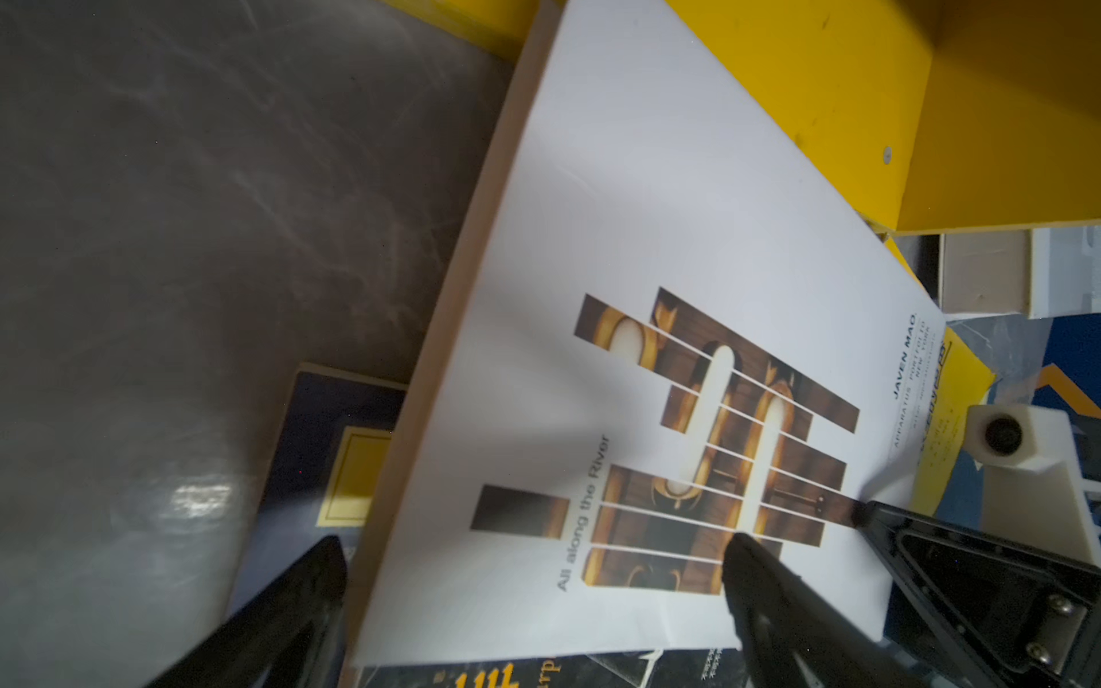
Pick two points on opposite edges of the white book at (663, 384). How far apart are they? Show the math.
Physical span ≈ 16.6 cm
Opposite edges: (606, 651), (730, 75)
Apparent span = √((730 - 606)² + (651 - 75)²) = 589 px
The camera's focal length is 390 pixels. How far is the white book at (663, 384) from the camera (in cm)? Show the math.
Depth = focal length × physical span / apparent span = 390 × 16.6 / 589 = 11.0 cm
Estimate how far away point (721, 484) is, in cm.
13.6
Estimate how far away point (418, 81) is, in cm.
12.0
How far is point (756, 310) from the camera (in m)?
0.133
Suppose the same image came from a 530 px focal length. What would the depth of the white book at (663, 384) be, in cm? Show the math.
Depth = focal length × physical span / apparent span = 530 × 16.6 / 589 = 14.9 cm
